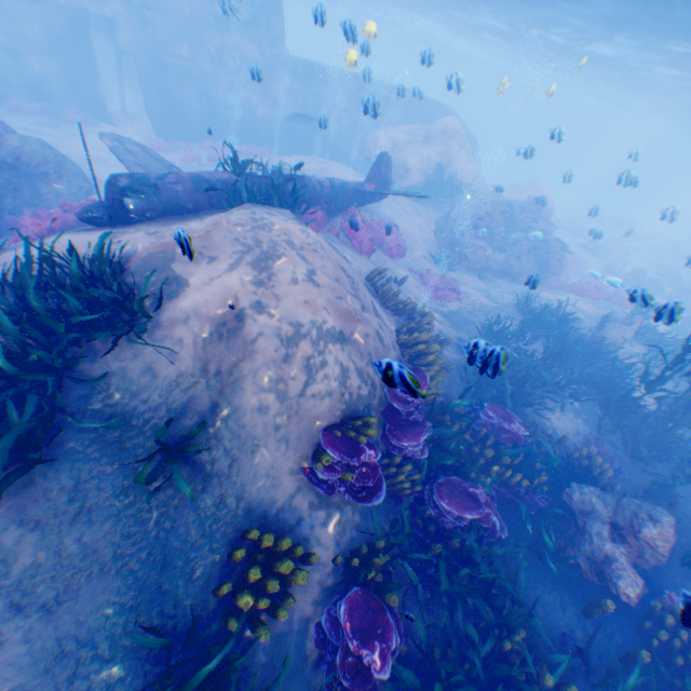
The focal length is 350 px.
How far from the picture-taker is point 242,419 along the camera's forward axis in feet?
17.3

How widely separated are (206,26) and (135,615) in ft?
103

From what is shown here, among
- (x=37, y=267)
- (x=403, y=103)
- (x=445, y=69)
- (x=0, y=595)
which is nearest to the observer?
(x=0, y=595)

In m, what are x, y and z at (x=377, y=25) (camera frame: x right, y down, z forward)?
(4.43, -44.47, 48.00)

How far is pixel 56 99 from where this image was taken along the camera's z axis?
68.7 ft

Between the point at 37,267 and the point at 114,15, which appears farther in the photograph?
the point at 114,15

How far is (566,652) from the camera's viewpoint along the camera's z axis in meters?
5.32

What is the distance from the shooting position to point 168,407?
5168mm

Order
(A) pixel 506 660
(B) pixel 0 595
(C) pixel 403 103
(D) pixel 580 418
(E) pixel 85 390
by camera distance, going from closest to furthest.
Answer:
(B) pixel 0 595, (E) pixel 85 390, (A) pixel 506 660, (D) pixel 580 418, (C) pixel 403 103

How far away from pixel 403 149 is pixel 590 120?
80802 mm

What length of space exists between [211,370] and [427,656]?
17.0 feet

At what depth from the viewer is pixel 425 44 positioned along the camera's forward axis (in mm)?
50312

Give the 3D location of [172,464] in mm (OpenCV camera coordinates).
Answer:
(-2347, 1616, 4680)

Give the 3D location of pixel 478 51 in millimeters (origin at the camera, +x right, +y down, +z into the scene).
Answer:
(16161, -35659, 41875)

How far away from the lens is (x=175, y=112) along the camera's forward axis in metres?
22.3

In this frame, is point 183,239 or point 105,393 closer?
point 183,239

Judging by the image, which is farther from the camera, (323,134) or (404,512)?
(323,134)

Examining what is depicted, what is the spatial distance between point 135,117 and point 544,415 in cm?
3035

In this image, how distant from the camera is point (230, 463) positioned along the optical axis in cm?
522

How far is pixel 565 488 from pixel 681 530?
2665 millimetres

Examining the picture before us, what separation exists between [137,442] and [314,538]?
3.02 meters

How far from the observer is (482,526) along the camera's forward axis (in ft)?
20.6

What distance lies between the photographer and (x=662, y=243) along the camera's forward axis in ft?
121
